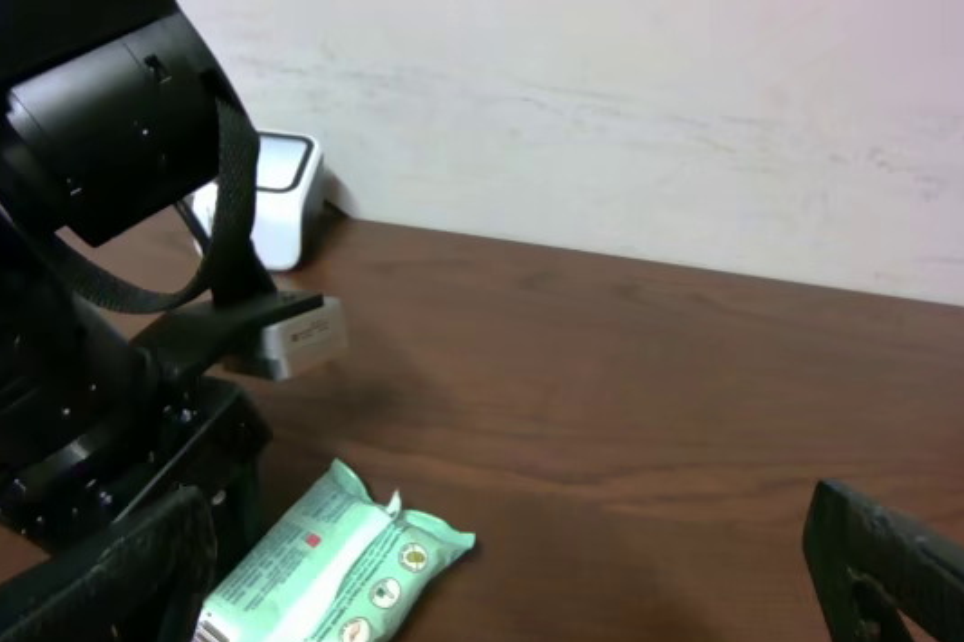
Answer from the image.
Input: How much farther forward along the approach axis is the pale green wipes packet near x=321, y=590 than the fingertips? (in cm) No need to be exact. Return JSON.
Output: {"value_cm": 9}
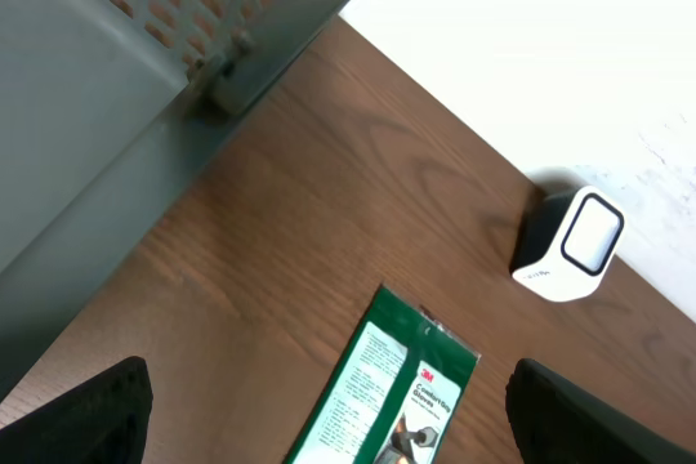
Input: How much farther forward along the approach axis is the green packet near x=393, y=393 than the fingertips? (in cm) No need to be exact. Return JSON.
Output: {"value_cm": 22}
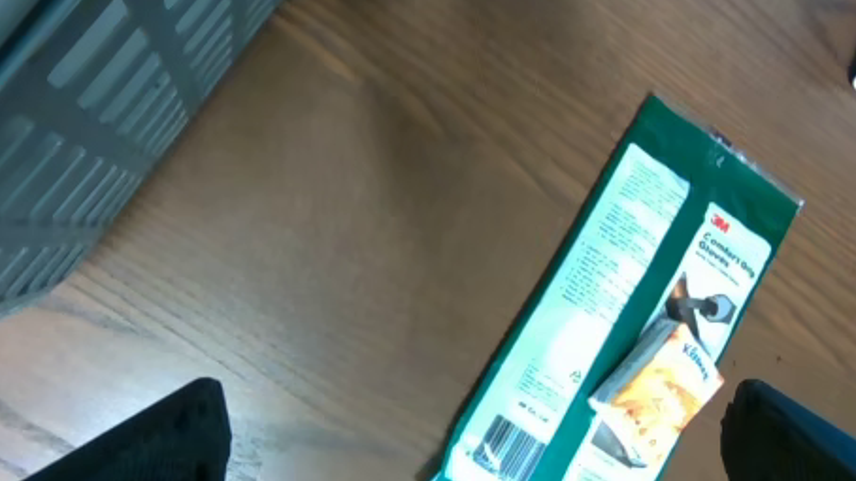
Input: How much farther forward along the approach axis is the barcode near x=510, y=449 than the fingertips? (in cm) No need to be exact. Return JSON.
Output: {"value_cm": 19}
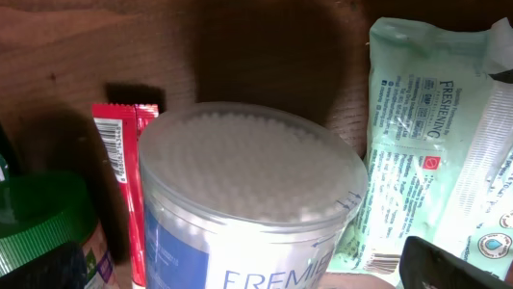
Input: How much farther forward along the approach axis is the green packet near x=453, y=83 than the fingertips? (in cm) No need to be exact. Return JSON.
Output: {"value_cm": 3}
